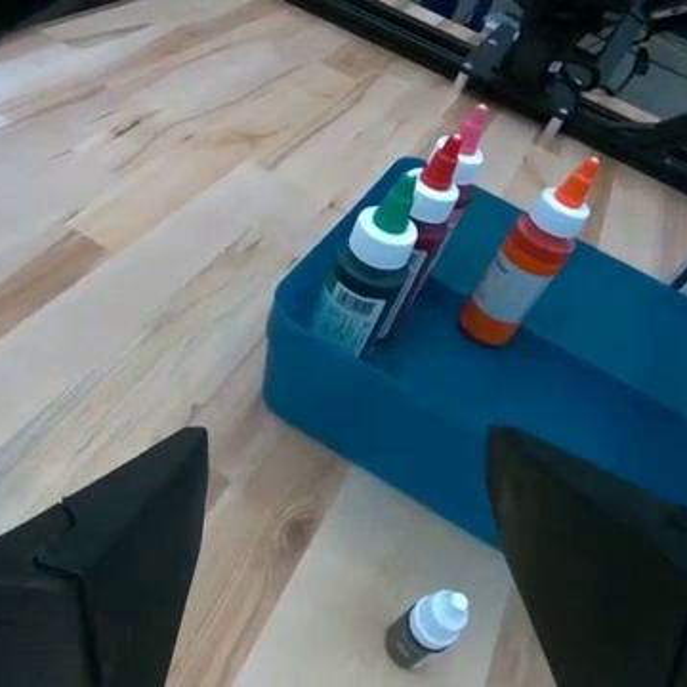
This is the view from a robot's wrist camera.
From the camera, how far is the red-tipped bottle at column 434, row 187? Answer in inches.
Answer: 11.7 in
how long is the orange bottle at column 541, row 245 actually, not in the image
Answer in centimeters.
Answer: 11.9 cm
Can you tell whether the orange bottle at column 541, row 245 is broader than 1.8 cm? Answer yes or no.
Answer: Yes
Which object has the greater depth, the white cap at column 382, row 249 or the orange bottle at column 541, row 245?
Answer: The orange bottle
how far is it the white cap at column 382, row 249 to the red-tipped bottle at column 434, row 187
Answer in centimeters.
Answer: 5.7 cm
